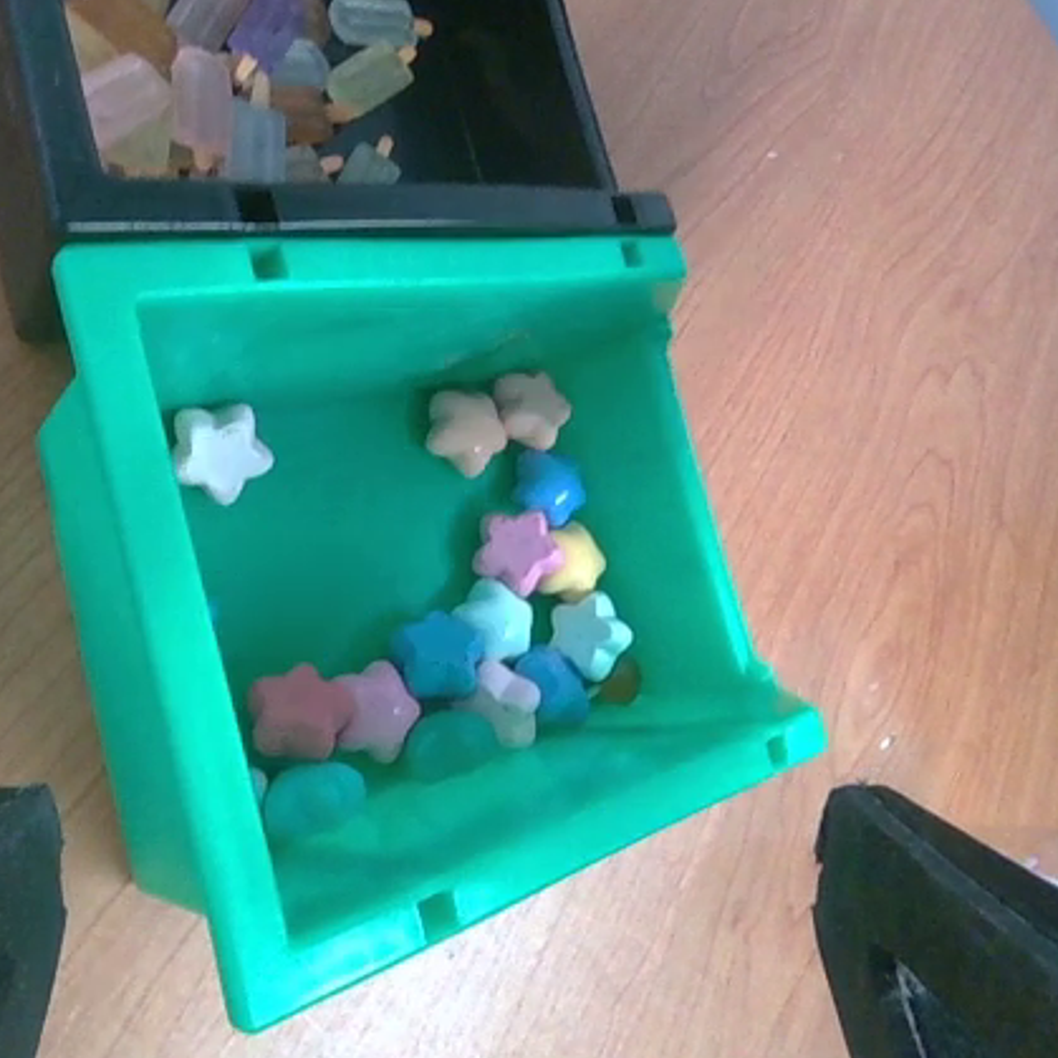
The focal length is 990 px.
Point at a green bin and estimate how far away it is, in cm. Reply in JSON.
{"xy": [334, 337], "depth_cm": 20.4}
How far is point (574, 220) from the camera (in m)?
0.210
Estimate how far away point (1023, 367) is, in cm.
47.2
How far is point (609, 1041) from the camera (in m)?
0.262
